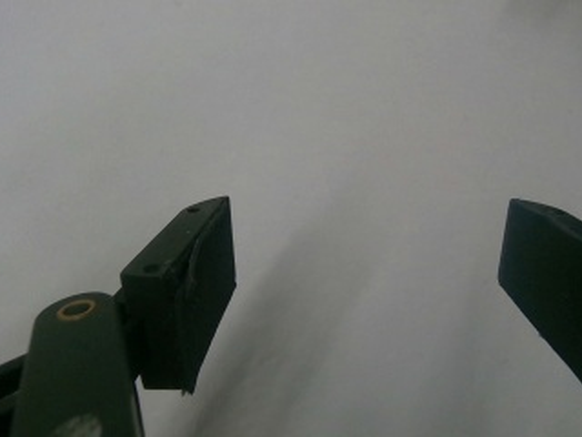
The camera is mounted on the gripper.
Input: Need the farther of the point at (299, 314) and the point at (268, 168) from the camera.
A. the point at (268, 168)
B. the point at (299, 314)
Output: A
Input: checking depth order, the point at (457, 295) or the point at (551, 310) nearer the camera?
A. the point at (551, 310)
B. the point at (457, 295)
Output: A
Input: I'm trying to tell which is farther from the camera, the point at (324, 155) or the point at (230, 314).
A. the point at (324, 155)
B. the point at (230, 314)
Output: A
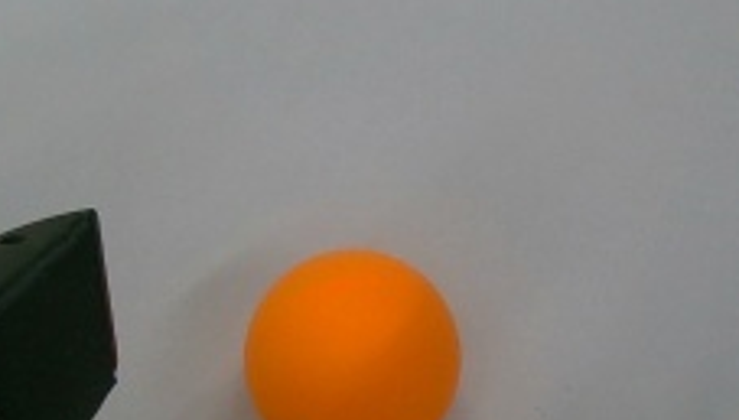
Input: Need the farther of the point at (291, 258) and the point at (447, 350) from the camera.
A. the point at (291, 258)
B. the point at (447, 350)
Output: A
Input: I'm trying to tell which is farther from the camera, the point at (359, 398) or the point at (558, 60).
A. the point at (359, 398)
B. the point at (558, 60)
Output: B
